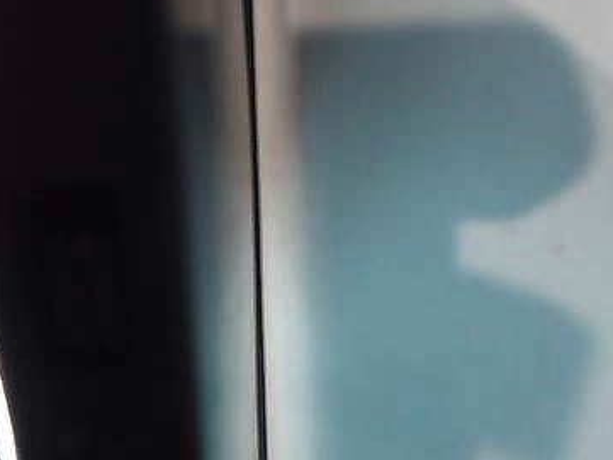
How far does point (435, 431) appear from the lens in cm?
12.8

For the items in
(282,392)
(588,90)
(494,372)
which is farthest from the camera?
(282,392)

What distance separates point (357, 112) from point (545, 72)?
0.027 meters

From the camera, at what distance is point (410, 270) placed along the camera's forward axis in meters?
0.119

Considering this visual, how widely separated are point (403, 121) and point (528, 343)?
0.037 metres

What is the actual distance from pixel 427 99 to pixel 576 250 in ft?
0.094

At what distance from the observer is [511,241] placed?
109 millimetres

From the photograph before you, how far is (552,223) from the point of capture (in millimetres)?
105

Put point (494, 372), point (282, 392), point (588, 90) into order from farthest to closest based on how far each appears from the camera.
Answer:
1. point (282, 392)
2. point (494, 372)
3. point (588, 90)

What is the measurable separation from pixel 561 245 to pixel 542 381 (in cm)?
2.2

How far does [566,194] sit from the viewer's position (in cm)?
10.3

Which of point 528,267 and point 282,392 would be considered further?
point 282,392

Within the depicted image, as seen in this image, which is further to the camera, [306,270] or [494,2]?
[306,270]

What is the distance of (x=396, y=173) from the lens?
11.4 cm

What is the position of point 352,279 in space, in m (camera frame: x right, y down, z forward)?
(0.007, 0.008, 0.125)

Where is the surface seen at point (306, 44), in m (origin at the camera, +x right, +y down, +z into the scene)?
(0.000, -0.027, 0.113)

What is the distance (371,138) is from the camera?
114 millimetres

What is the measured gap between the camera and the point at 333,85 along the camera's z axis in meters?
0.114

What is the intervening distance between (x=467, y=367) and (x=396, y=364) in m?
0.012

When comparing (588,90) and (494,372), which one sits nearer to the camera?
(588,90)

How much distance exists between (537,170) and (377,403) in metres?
0.051

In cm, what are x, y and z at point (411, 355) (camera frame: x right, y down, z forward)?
(1.7, 2.0, 12.5)

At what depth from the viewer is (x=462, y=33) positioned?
102 mm
